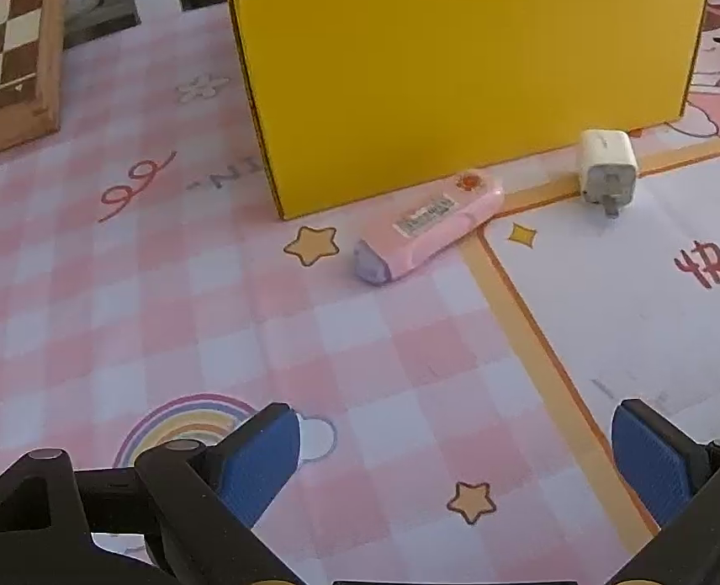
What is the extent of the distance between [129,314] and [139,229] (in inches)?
2.31

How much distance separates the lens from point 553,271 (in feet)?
0.869

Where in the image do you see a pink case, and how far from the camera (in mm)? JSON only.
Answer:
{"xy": [428, 225], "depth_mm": 268}

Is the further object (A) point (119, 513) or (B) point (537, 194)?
(B) point (537, 194)

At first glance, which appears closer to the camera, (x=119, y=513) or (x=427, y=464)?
(x=119, y=513)

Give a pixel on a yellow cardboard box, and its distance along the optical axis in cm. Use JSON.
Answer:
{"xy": [464, 75], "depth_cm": 27.0}

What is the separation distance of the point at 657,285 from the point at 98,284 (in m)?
0.264

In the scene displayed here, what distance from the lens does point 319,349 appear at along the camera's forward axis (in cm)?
25.4

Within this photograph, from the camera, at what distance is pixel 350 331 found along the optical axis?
0.846 feet

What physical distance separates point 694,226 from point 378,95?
0.536 feet

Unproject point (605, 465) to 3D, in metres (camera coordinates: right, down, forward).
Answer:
(0.084, 0.062, 0.203)

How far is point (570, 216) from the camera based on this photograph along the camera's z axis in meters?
0.286

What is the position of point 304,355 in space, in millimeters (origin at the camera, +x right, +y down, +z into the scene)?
(-23, 26, 254)

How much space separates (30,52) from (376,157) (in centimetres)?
27.2

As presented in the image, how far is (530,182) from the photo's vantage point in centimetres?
30.5

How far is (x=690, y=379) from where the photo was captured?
0.219m

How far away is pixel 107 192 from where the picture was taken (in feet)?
1.134

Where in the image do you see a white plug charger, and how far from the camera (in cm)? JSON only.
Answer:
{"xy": [609, 172], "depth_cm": 27.0}

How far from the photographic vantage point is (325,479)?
21.6 centimetres

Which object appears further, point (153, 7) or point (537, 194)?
point (153, 7)
